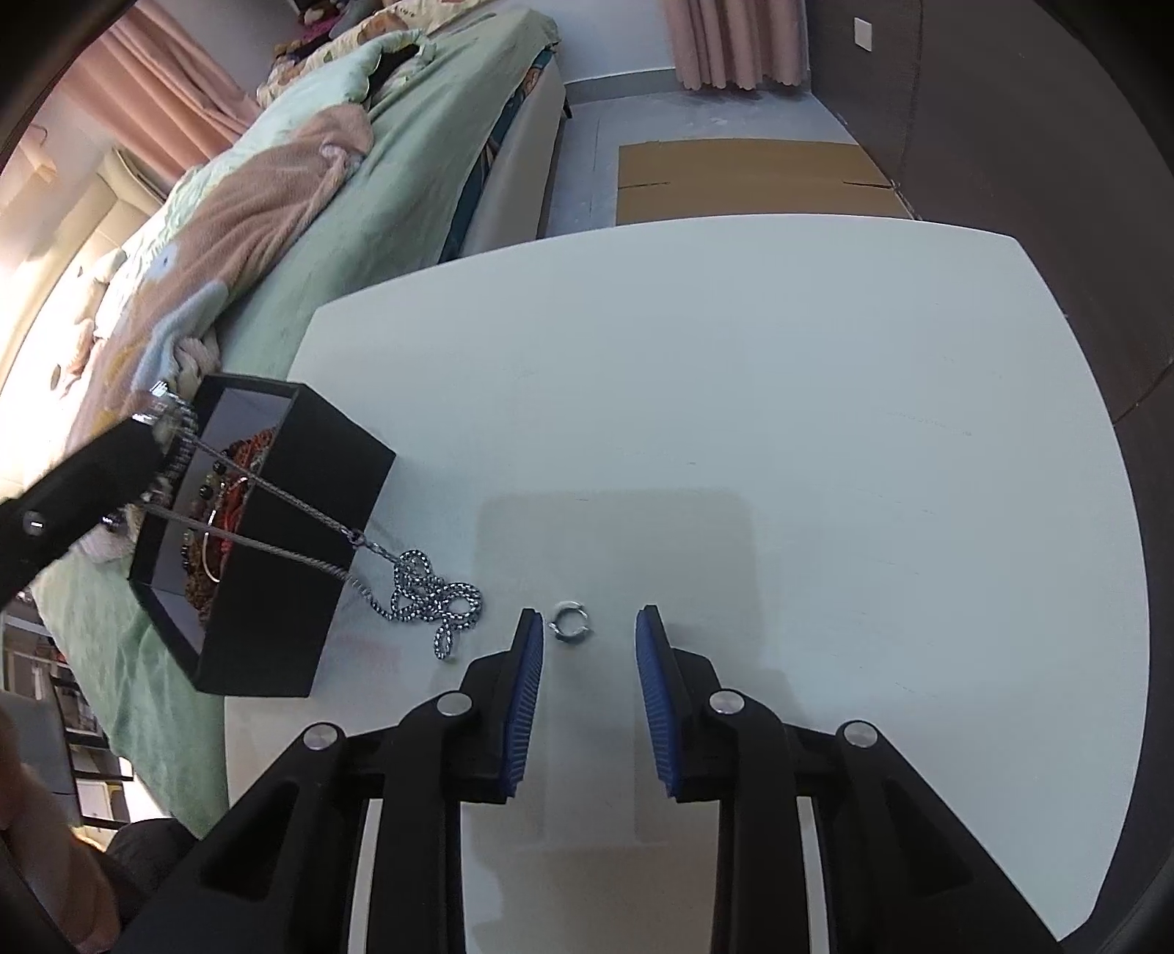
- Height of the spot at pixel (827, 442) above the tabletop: 0.0 centimetres
